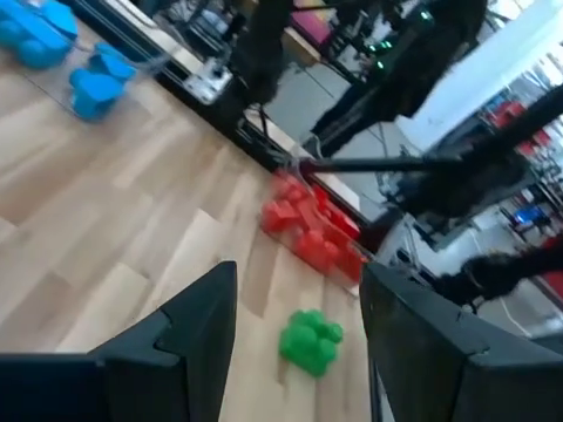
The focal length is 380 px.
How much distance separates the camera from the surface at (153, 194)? About 45.8cm.
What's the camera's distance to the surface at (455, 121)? About 483.0cm.
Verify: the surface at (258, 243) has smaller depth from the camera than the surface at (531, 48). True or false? True.
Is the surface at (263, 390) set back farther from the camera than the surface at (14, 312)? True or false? True.
